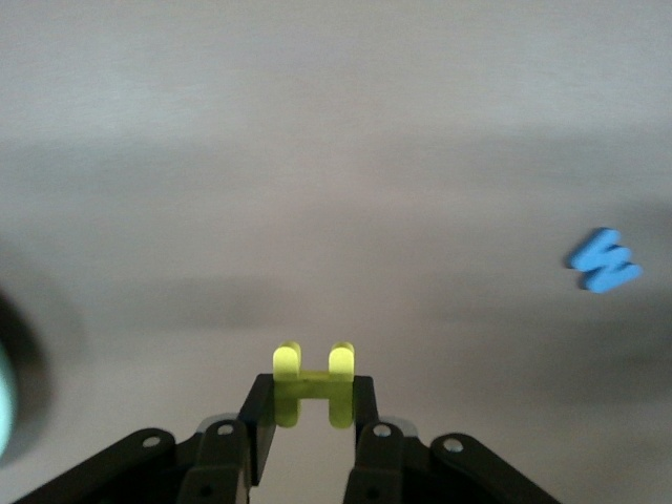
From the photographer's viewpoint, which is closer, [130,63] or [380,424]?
[380,424]

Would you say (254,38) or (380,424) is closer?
(380,424)

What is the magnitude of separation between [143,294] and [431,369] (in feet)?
0.676

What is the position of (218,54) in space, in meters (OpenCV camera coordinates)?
(-0.068, -0.115, 0.229)

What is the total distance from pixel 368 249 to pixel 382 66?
0.357ft

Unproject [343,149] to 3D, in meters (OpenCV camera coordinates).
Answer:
(0.003, -0.064, 0.245)

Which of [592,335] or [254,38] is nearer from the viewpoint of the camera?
[254,38]

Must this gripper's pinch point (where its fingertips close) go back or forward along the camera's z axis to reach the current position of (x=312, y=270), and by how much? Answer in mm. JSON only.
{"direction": "forward", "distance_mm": 104}

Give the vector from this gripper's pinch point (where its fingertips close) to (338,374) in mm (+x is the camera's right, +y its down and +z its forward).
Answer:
(10, -19, -16)

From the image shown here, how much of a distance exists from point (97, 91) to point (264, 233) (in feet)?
0.416

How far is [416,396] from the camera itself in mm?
297

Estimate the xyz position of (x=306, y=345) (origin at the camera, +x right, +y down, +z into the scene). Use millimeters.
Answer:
(-23, 63, 285)

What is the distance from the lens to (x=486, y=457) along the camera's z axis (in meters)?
0.105

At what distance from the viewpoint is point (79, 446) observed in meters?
0.311

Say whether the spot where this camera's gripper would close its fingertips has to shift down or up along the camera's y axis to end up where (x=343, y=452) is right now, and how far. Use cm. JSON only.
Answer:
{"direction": "down", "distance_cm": 8.9}

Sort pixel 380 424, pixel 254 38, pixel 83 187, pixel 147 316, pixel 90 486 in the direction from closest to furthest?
1. pixel 90 486
2. pixel 380 424
3. pixel 254 38
4. pixel 83 187
5. pixel 147 316

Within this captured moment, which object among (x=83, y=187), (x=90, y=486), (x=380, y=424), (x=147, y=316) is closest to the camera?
(x=90, y=486)

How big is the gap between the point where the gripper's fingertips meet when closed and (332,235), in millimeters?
123

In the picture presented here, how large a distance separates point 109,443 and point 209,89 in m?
0.272

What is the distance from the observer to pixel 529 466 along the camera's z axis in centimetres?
31.6

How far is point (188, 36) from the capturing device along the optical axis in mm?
227

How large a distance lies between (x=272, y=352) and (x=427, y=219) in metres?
0.140

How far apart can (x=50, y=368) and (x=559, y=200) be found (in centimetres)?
36.7

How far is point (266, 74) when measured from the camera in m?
0.233

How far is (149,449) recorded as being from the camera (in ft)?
0.345

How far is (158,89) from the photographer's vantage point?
0.235m

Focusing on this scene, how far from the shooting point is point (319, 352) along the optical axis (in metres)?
0.287
